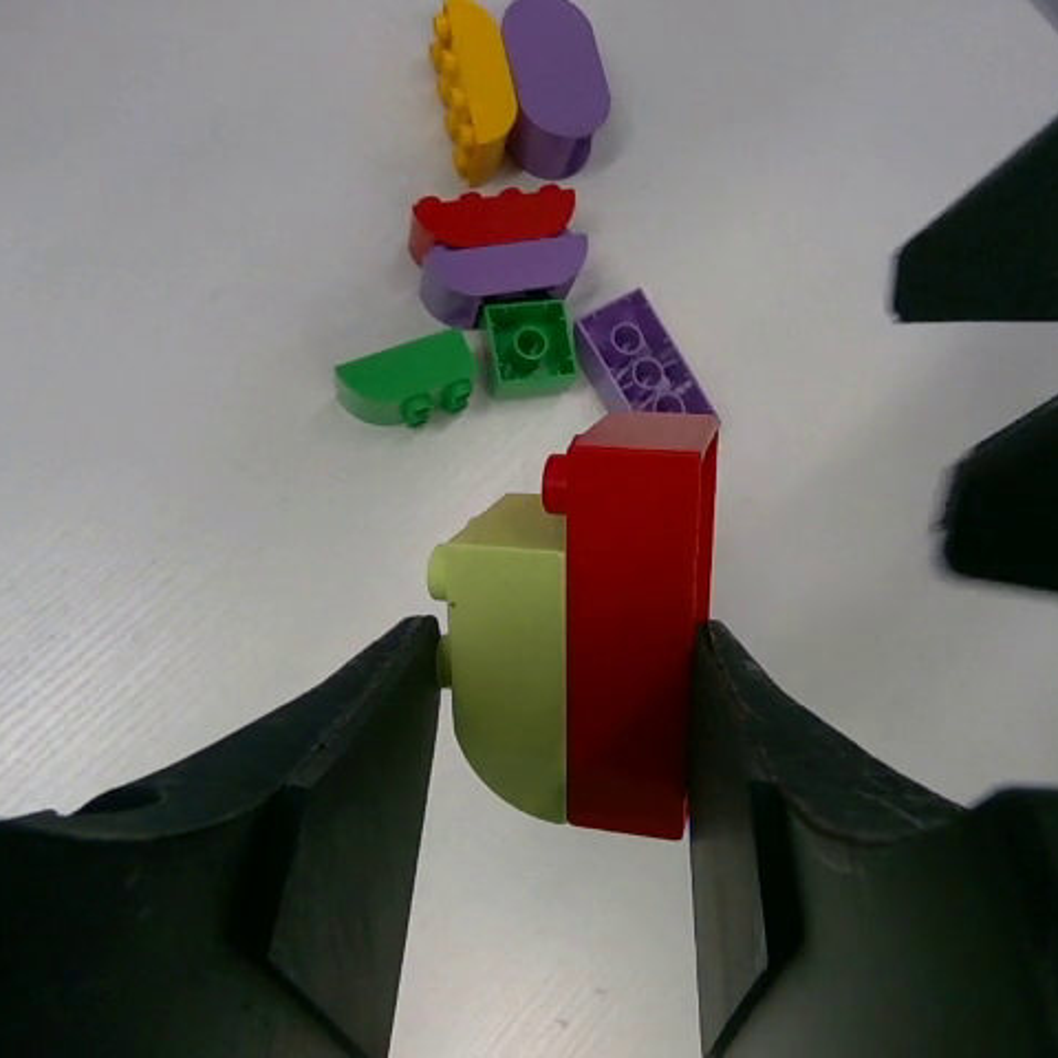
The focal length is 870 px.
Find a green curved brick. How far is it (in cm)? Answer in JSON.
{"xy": [395, 386], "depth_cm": 30.2}
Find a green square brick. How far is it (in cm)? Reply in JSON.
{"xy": [532, 336], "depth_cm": 33.1}
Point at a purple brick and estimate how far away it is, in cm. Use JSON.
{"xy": [633, 364], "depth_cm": 33.6}
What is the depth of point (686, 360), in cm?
36.6
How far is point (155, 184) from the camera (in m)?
0.32
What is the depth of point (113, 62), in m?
0.33
